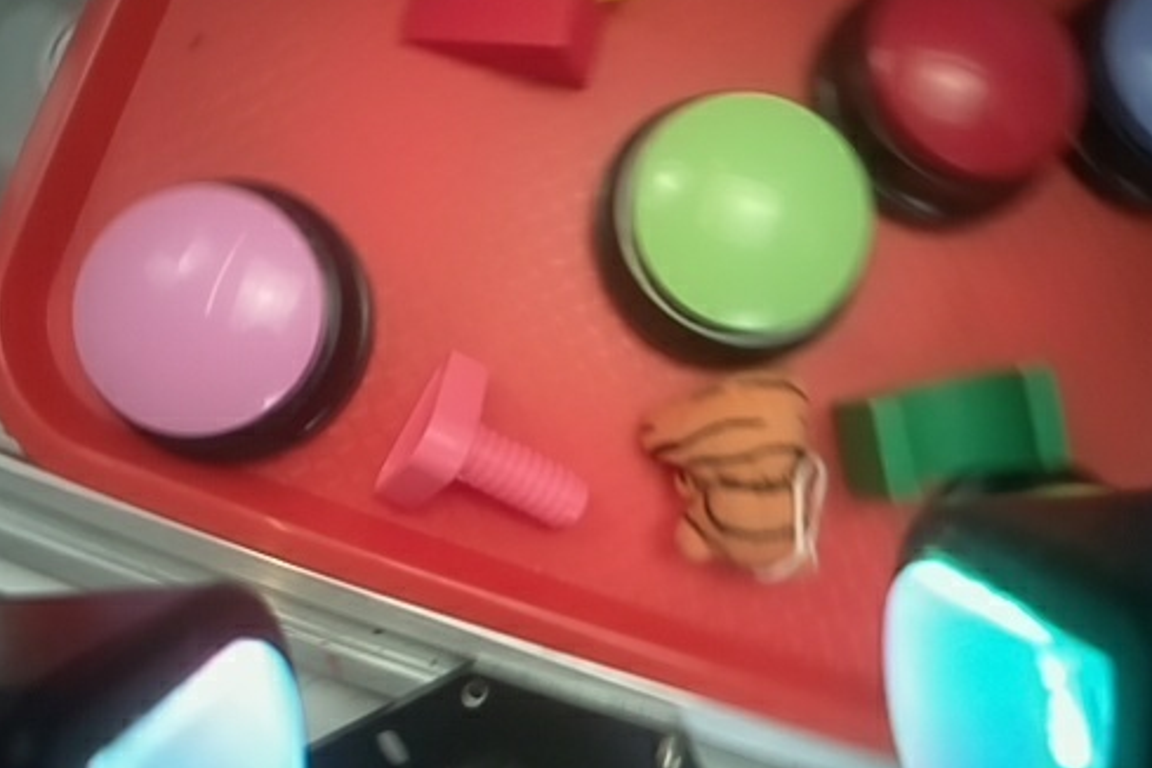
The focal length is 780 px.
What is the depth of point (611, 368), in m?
0.24
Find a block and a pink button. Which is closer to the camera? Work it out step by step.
Block: pixel (519, 17), depth ~ 23.6 cm
Pink button: pixel (199, 312), depth ~ 20.2 cm
Compare the depths: 20.2 < 23.6
Answer: pink button
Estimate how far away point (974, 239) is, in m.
0.26
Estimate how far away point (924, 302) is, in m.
0.25
